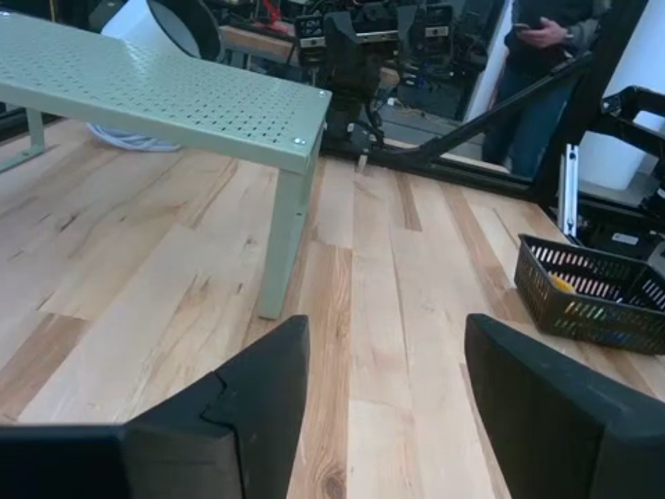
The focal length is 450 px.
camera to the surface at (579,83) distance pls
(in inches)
That's 25.7 in.
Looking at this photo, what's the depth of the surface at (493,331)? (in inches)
The depth is 3.6 in.
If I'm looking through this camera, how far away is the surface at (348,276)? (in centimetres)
Around 42.6 cm.
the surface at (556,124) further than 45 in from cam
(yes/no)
no
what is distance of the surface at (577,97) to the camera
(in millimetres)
The surface at (577,97) sits about 661 mm away.
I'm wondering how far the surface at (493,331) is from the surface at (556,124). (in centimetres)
approx 75.5 cm
